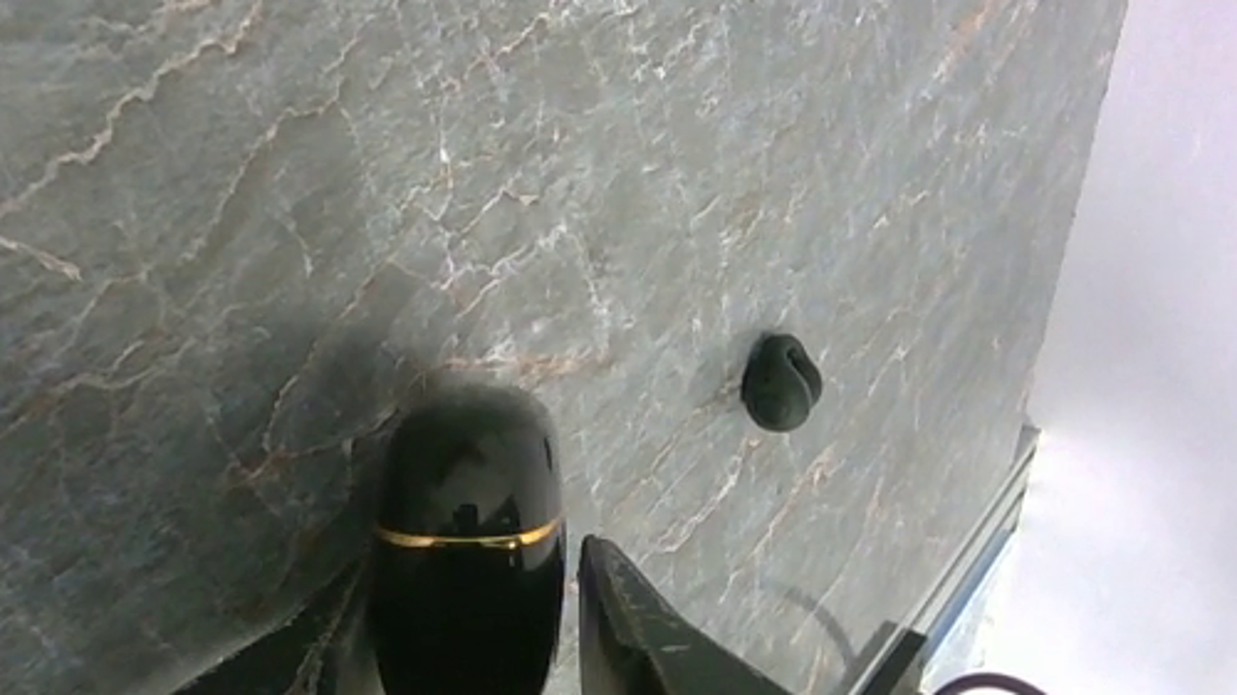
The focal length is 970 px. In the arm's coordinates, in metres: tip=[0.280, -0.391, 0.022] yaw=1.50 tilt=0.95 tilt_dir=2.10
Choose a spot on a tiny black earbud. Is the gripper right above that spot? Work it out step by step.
Tiny black earbud: at (780, 389)
Going straight down, the gripper lands at: (483, 562)
Offset right in the image ~ 0.116 m
Offset up in the image ~ -0.006 m (measured in the arm's xy plane; from this camera angle, the point appears above the landing spot)
Image right, in the arm's axes = (cos(yaw), sin(yaw)) = (cos(1.50), sin(1.50)) = (0.071, 0.997)
Image up, in the arm's axes = (-sin(yaw), cos(yaw)) = (-0.997, 0.071)
Move = offset right * image right + offset up * image up = 0.116 * (0.071, 0.997) + (-0.006) * (-0.997, 0.071) = (0.014, 0.115) m
Goal = tip + move = (0.280, -0.391) + (0.014, 0.115) = (0.294, -0.276) m
Length of the move = sqrt(0.014**2 + 0.115**2) = 0.116 m
Lined up (within 0.02 m)? 0.116 >= 0.02, so no
